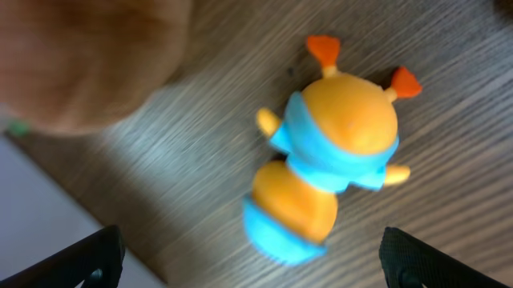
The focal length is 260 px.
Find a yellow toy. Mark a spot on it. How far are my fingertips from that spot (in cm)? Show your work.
Where the fingertips would meet: pixel (253, 238), depth ≈ 9.5 cm
Yellow toy: pixel (333, 134), depth ≈ 10.7 cm
Forward = object depth − fingertip depth = 10.7 − 9.5 = 1.2 cm
Right of the fingertips ≈ 3.3 cm
Down from the fingertips ≈ -3.8 cm
Straight-line distance = √(forward² + right² + down²) = √(1.2² + 3.3² + (-3.8)²) = 5.2 cm
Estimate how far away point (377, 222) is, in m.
0.165
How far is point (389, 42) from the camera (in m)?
0.131
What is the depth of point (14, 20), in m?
0.075
